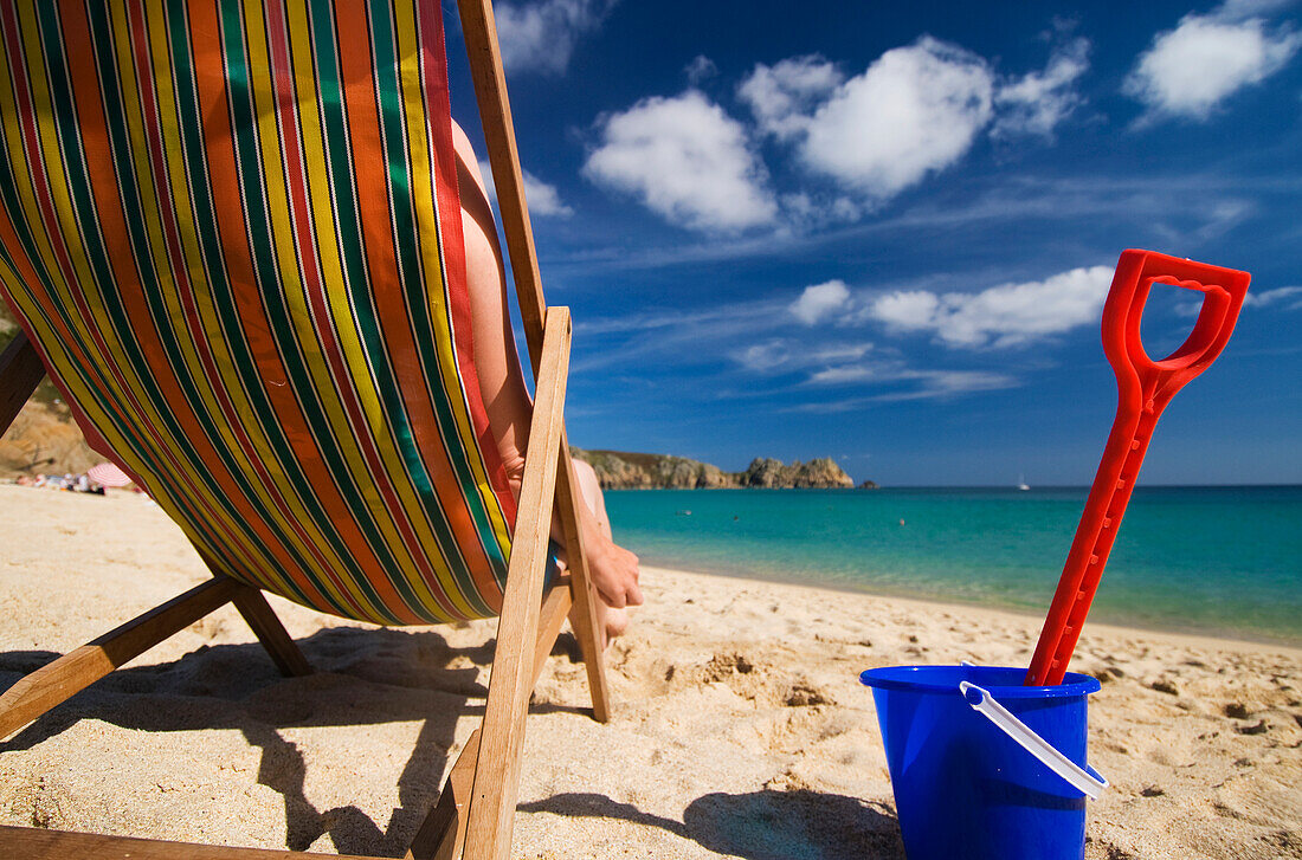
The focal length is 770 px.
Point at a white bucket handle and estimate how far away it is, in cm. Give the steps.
Pixel: (1032, 742)
Opposite edges: (959, 683), (1102, 793)
Size in pixels = sqrt((1102 - 959)^2 + (793 - 683)^2) = 180 px
Physical size ≈ 15.0 cm
Depth = focal length * physical size / size in pixels = 770 * 15.0 / 180 = 64.2 cm
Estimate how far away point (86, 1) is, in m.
0.54
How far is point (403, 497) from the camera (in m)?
0.75
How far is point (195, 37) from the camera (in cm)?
53.9
